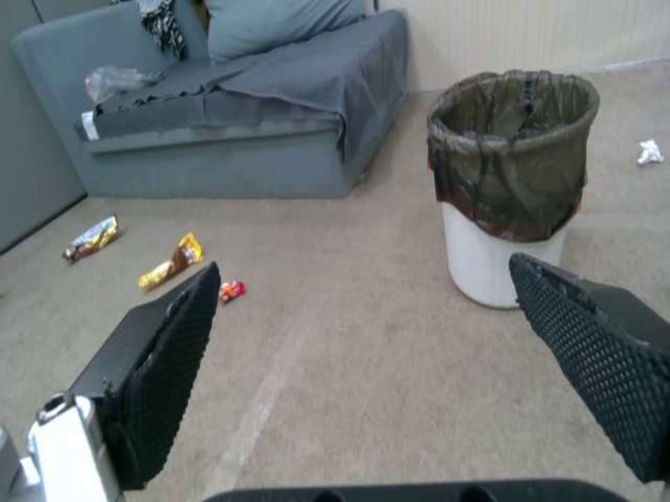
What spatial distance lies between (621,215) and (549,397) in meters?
0.44

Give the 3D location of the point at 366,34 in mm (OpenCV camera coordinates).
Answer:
(110, -559, 1143)

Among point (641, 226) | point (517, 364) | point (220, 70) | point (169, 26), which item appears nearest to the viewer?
point (517, 364)

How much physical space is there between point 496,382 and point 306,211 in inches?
25.80

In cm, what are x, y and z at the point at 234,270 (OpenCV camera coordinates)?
(-24.8, 2.8, 86.2)

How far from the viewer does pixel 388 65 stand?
113.8 cm

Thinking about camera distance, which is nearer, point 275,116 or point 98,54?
point 275,116

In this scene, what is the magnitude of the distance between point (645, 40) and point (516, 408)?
1360mm

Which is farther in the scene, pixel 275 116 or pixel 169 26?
pixel 169 26

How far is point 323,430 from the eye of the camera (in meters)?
0.50

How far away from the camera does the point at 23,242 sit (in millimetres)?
1331

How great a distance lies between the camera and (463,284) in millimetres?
630

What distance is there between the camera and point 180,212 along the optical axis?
1.23 metres

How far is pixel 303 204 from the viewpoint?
3.456ft

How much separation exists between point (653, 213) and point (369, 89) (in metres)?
0.68

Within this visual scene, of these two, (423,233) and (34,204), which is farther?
(34,204)

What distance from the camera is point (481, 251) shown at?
57.8cm

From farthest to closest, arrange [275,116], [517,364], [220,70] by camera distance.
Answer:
[220,70], [275,116], [517,364]

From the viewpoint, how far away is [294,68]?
958 millimetres

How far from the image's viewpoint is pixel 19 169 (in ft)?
4.44

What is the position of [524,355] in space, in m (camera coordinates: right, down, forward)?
(0.291, 0.114, 0.518)

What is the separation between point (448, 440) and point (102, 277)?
1.02 metres

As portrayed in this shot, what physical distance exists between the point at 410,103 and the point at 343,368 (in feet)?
3.93
